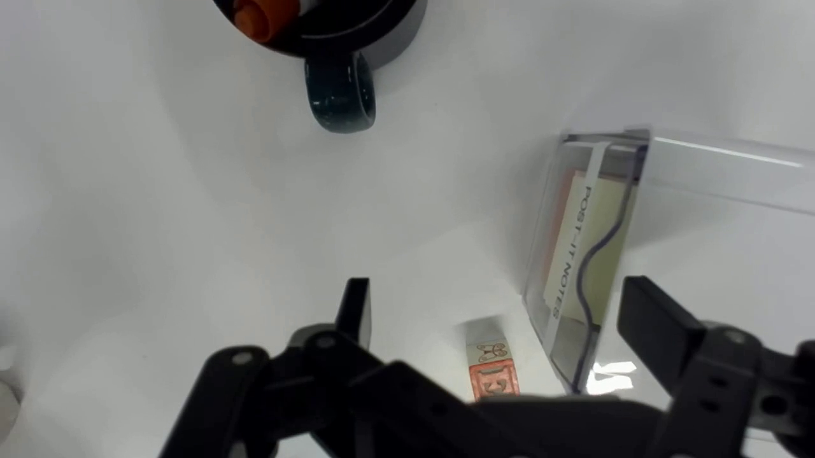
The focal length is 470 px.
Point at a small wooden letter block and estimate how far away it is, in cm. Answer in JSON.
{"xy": [493, 375], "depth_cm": 30.5}
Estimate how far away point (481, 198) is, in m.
0.311
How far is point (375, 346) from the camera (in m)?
0.341
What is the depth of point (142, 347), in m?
0.349
